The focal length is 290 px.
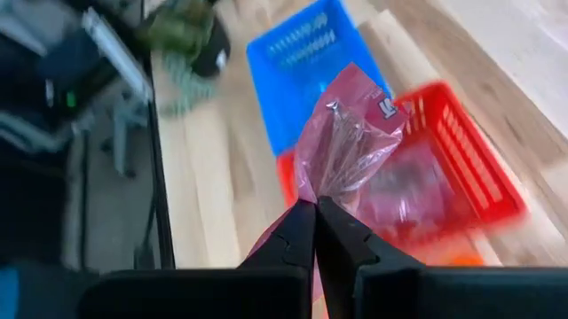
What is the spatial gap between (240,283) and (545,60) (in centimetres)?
32.5

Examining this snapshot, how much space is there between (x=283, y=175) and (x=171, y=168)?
22.1cm

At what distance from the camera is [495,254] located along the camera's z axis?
220mm

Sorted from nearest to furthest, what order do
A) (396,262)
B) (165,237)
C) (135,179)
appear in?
(396,262), (165,237), (135,179)

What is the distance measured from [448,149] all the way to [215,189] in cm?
26.1

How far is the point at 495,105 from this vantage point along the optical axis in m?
0.252

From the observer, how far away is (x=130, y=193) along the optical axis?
1.763 m

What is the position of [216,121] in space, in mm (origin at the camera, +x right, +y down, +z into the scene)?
(-102, -54, 398)

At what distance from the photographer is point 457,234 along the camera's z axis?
19.4cm

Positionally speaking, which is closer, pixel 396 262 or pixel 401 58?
pixel 396 262

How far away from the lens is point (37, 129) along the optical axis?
1.370m

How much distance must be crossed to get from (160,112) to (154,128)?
1.01 inches

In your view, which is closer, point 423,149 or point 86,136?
point 423,149

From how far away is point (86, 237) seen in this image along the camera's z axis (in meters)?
1.816

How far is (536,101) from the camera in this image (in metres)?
0.239

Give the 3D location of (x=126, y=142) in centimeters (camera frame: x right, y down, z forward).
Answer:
(-107.9, -12.3, 189.2)

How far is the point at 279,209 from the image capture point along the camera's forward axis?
314mm

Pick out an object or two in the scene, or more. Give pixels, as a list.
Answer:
- pink candy packet (351, 133)
